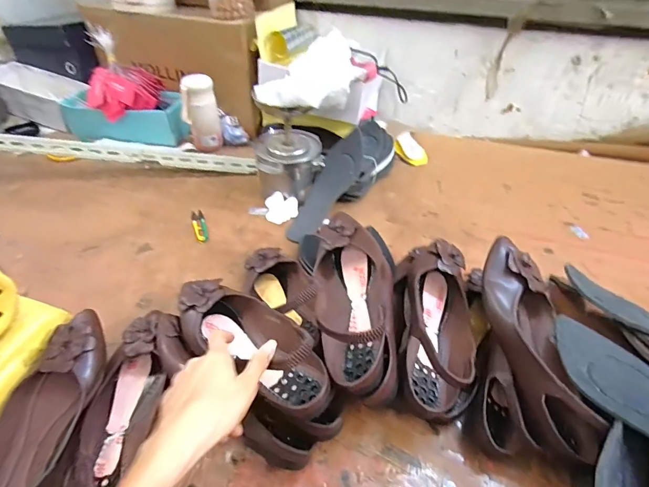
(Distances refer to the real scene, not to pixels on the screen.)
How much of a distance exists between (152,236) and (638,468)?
779 millimetres

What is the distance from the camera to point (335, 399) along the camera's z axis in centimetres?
43.0

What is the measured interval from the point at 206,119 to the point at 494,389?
825mm

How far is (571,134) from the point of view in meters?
1.002

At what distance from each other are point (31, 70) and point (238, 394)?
122.0cm

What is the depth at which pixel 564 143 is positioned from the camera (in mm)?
995

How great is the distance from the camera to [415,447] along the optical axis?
0.448 meters

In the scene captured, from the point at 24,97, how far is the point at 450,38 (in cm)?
112.1

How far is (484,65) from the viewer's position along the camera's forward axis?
946 mm

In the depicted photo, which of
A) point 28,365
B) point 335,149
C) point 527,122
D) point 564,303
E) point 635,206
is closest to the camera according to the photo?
point 28,365

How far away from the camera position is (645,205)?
2.734 feet

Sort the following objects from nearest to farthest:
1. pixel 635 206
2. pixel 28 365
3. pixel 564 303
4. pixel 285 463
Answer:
1. pixel 285 463
2. pixel 28 365
3. pixel 564 303
4. pixel 635 206

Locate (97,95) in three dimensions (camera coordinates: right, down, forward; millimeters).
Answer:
(-545, -356, 890)

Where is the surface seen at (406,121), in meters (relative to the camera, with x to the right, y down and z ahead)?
(0.247, -0.366, 1.113)

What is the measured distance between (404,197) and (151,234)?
1.770ft

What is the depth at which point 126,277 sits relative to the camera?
25.40 inches

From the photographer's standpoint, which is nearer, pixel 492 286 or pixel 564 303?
pixel 492 286

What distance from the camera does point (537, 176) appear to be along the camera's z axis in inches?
35.53

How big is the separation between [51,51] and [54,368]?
0.926 metres

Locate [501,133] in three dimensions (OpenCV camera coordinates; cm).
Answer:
(50.1, -31.2, 105.1)

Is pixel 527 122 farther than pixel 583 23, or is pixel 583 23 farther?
pixel 527 122

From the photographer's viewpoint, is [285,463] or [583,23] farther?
[583,23]

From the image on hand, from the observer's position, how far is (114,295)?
0.612m
